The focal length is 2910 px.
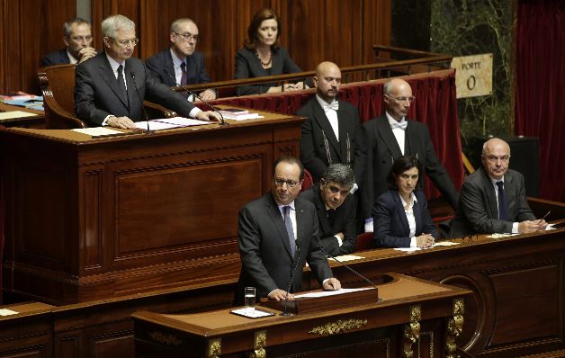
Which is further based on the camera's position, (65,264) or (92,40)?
(92,40)

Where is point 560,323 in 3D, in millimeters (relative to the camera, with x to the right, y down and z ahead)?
(1648, 857, 17266)

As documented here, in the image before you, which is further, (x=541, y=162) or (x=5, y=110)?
(x=541, y=162)

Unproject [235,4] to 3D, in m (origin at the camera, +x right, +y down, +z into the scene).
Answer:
(-0.35, -1.30, 21.61)

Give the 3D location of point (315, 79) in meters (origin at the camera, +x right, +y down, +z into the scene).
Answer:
(0.21, -0.63, 18.56)

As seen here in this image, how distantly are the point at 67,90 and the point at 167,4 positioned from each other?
17.7 feet

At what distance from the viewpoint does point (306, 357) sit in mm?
13227

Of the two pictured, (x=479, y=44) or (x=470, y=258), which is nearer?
(x=470, y=258)

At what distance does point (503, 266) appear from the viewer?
55.0ft

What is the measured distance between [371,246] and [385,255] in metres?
0.75

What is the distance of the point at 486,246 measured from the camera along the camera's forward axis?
54.2 ft

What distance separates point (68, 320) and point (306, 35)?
8.90 meters

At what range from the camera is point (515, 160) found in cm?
2150

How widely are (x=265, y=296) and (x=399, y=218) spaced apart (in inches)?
110

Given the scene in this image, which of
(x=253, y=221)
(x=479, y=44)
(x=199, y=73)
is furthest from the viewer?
(x=479, y=44)

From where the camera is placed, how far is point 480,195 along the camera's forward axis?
1703 centimetres

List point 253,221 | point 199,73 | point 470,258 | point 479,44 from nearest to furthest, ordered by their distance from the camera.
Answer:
point 253,221, point 470,258, point 199,73, point 479,44

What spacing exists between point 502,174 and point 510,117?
6980mm

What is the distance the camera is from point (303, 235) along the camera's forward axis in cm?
1399

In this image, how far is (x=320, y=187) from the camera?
15.6 meters

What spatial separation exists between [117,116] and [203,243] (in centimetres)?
80

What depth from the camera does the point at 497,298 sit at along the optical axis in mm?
16687

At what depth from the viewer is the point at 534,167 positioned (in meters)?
21.7
